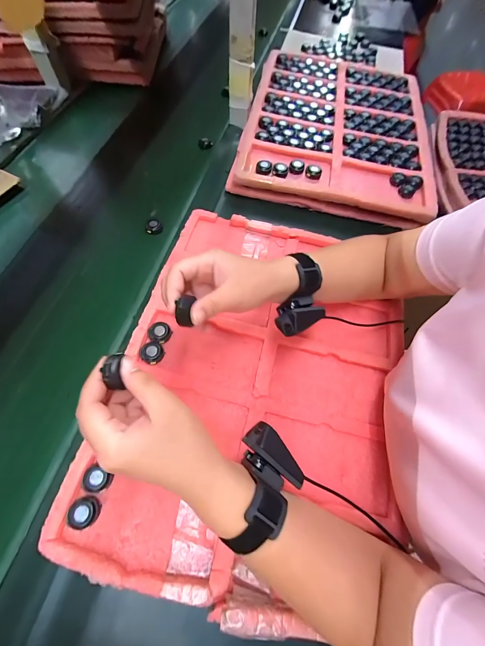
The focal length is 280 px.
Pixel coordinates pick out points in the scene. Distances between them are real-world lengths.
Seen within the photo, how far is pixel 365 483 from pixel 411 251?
0.947ft

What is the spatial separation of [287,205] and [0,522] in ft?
2.142

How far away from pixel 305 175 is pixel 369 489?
1.719ft

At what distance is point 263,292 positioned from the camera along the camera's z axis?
0.933ft

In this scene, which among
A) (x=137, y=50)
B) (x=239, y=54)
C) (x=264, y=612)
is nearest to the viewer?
(x=264, y=612)

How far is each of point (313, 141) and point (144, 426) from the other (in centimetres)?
61.9

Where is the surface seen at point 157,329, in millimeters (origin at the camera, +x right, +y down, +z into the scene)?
(-117, 9, 382)

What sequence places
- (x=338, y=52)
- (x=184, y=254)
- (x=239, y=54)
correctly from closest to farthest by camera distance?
(x=184, y=254) → (x=239, y=54) → (x=338, y=52)

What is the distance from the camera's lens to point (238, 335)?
40.5 centimetres

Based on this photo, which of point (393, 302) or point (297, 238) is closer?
point (393, 302)

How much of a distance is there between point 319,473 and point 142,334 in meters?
0.287

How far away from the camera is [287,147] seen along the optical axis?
1.826ft

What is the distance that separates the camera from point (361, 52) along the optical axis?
0.872m

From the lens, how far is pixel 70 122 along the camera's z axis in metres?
0.799

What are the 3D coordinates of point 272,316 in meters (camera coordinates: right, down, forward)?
(0.044, -0.010, 0.406)

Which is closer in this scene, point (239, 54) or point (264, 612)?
point (264, 612)

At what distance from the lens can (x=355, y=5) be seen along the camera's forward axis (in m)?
1.055

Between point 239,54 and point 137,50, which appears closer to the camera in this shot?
point 239,54

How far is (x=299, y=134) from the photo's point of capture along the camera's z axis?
0.579 m

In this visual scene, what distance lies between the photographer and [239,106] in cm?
61.9

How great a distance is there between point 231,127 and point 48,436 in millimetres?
711

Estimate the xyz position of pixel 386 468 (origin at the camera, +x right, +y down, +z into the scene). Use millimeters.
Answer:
(177, 180, 344)

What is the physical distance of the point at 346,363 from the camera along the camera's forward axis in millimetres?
403
